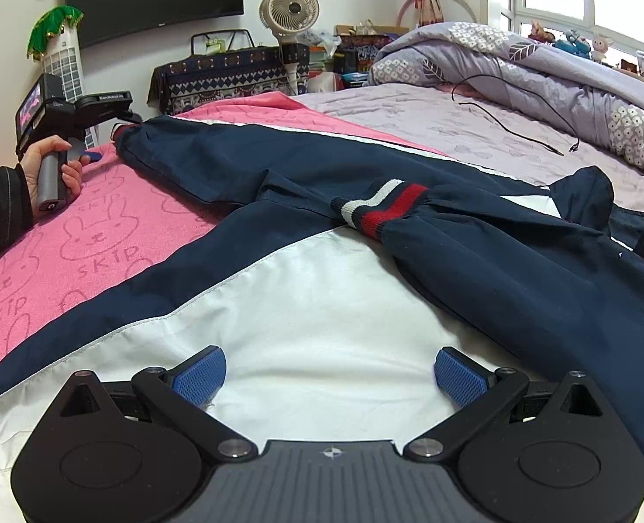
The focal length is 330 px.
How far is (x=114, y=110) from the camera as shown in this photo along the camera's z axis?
1.121ft

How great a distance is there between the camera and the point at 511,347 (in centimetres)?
12.9

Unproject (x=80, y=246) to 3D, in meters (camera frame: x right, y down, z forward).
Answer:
(-0.205, -0.015, 0.224)

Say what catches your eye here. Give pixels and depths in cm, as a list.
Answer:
- bed (412, 118): 54.4 cm
- bunched lilac-and-grey patterned quilt (543, 61): 54.4 cm
- fluffy pink blanket (85, 235): 23.7 cm

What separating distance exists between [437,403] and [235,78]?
1.547 meters

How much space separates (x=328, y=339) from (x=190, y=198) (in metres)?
0.203

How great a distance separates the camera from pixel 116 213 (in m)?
0.267

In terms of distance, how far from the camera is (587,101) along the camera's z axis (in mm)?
487

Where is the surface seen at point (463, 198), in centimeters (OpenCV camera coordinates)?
(10.2, -4.6, 21.8)

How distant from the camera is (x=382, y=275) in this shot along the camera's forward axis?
0.182m

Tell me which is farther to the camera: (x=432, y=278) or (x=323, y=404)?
(x=432, y=278)

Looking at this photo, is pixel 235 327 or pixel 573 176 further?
pixel 573 176

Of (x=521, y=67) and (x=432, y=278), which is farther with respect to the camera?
(x=521, y=67)

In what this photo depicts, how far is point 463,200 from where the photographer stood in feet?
0.713

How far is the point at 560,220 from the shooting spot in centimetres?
18.8

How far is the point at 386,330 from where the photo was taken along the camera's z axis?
151mm

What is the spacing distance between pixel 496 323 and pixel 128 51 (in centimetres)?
170.7

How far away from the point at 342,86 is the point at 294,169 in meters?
1.647
